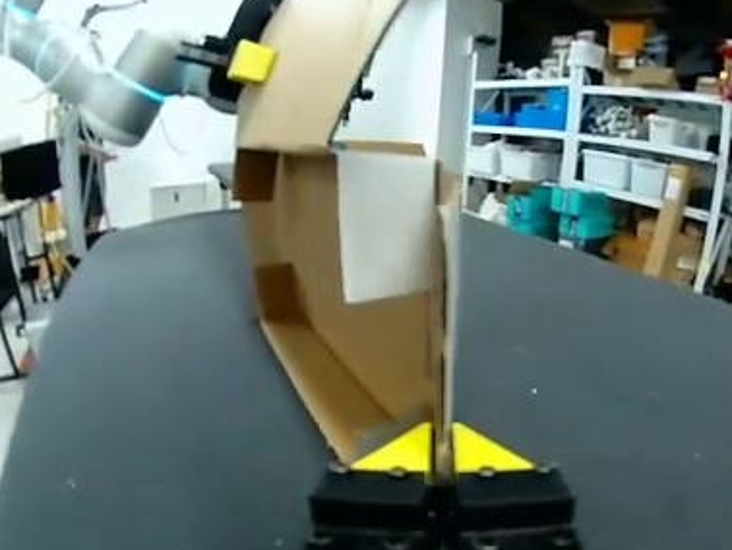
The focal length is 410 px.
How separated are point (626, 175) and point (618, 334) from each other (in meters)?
2.516

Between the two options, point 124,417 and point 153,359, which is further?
point 153,359

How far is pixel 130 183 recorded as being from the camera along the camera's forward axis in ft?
8.683

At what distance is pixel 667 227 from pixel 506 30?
9.267 feet

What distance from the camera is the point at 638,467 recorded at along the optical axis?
0.161 meters

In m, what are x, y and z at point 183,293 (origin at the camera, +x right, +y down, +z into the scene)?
(-0.190, 0.019, 0.389)

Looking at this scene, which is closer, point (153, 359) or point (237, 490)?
point (237, 490)

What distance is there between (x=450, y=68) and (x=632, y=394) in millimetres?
3798

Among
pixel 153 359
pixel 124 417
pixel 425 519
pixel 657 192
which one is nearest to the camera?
pixel 425 519

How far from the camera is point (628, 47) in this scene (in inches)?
78.53

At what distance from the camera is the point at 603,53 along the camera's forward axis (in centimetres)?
221.1

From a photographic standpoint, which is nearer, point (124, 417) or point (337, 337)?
point (124, 417)

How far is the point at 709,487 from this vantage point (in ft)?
0.435

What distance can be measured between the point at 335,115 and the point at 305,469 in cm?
15.8

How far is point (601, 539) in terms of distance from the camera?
125 millimetres

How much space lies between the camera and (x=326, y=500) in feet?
0.241

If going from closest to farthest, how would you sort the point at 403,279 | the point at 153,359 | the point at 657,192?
the point at 403,279 → the point at 153,359 → the point at 657,192

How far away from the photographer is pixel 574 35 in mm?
2650

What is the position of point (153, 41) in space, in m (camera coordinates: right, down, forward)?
(-0.267, -0.268, 0.377)

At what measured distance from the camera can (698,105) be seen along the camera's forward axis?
169.1cm

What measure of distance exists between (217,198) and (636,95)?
2.890 meters

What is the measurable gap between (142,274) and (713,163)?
264.1cm

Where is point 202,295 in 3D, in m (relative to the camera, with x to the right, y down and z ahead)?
(-0.166, 0.020, 0.386)
